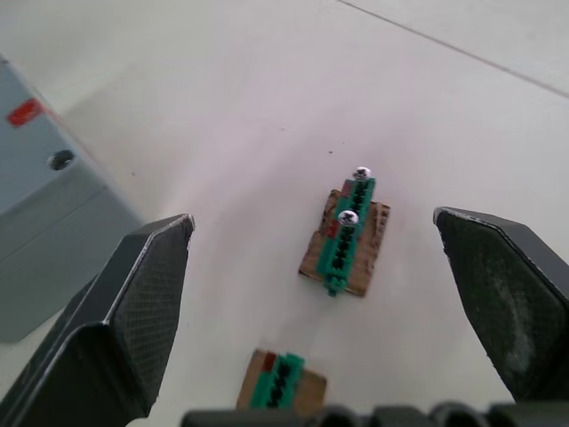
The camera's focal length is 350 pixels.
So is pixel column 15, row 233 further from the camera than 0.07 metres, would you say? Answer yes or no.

yes

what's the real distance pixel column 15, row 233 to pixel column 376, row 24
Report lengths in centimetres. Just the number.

21.7

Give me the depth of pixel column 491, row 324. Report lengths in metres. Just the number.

0.075

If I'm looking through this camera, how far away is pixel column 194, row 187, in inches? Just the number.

6.3

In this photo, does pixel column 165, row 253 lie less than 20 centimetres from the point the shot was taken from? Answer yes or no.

yes

